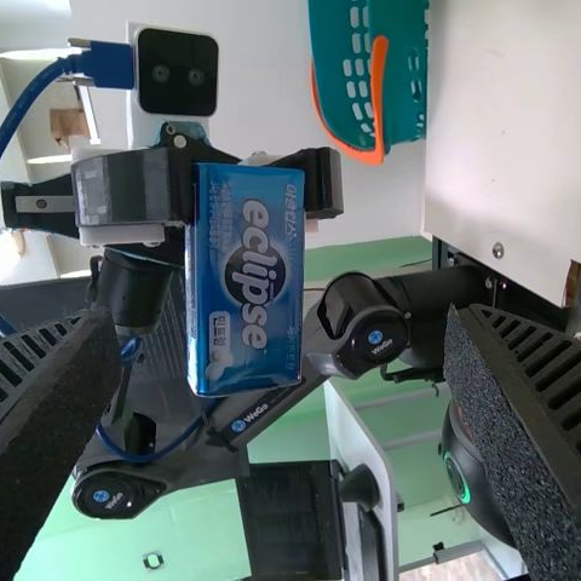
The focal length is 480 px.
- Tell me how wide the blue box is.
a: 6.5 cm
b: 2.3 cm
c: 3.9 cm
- c
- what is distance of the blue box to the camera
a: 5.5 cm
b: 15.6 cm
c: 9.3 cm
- b
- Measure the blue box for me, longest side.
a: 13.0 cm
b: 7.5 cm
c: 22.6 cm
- b
